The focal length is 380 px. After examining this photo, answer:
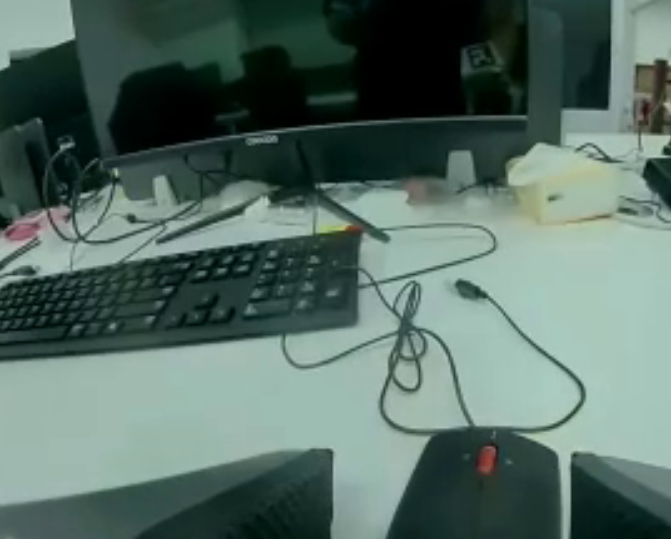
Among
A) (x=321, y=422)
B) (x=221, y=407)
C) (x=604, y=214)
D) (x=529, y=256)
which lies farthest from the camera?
(x=604, y=214)

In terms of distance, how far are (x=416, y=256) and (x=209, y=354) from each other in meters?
0.19

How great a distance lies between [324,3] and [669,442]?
0.46m

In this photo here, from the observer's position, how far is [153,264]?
14.09 inches

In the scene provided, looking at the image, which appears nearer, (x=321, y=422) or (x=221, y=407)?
(x=321, y=422)

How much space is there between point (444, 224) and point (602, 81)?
490mm

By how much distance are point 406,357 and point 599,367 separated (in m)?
0.12

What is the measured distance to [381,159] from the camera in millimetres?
538

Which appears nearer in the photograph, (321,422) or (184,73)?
(321,422)

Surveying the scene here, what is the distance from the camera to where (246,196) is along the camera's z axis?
1.869 feet

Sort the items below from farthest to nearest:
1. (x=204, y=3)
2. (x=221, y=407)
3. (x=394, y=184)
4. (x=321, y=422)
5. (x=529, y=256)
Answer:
1. (x=394, y=184)
2. (x=204, y=3)
3. (x=529, y=256)
4. (x=221, y=407)
5. (x=321, y=422)

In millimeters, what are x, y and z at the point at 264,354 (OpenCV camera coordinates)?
(-47, 55, 249)

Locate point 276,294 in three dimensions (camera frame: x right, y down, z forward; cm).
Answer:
(-4.3, 1.8, 27.9)

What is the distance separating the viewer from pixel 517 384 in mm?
184

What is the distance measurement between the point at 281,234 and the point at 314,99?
15.4 centimetres

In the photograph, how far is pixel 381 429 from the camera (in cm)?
18.0

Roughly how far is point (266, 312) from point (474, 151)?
372mm

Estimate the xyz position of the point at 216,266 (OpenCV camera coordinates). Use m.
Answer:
(-0.101, -0.002, 0.330)

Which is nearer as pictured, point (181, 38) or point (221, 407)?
point (221, 407)

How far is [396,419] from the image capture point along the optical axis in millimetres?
183

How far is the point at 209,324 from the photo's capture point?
0.879ft

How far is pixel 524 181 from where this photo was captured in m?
0.34

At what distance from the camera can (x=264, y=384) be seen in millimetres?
225
